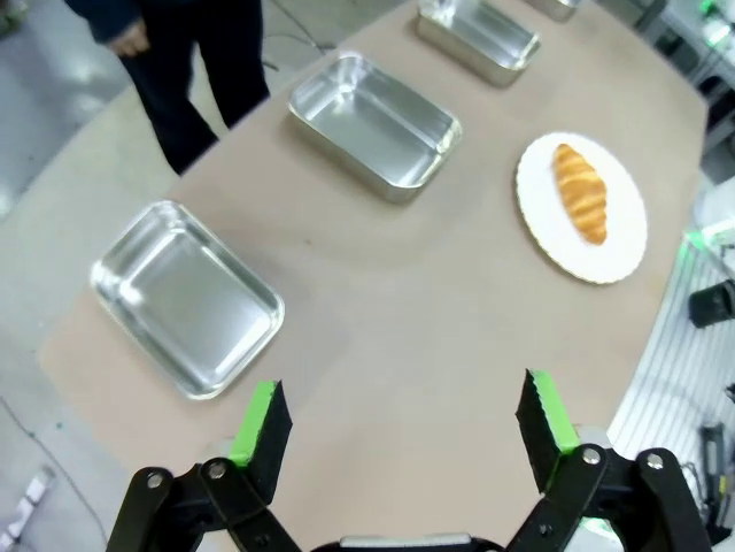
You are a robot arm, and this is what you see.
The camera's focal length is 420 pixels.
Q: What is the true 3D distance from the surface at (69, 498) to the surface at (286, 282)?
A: 127.7 cm
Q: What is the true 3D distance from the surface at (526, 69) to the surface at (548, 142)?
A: 15.7 cm
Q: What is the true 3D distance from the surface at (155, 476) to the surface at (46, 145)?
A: 196.2 cm
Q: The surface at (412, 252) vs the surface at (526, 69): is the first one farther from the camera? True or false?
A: False
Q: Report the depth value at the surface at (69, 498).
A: 98.9 cm
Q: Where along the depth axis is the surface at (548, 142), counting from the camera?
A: 52.6 cm
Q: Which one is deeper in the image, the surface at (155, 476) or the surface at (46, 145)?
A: The surface at (46, 145)
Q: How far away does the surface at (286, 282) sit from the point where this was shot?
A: 43.4 cm
